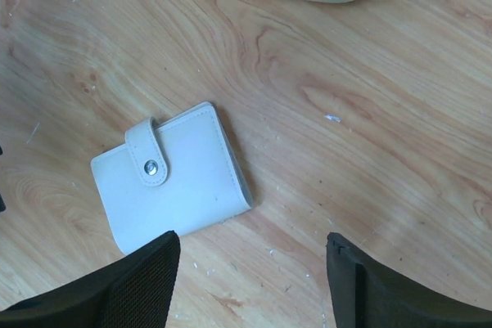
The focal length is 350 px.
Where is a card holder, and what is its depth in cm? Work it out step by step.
Location: (172, 177)
Opposite edges: (147, 119), (188, 233)
Span in pixels = sqrt((188 - 147)^2 + (233 - 119)^2) = 121 px
Physical span: about 8.1 cm
Depth = focal length * physical span / span in pixels = 350 * 8.1 / 121 = 23.4 cm
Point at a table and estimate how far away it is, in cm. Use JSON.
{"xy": [431, 122], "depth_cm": 20.8}
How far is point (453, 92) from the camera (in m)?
0.20
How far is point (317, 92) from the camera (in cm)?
22.2
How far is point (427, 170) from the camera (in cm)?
21.2
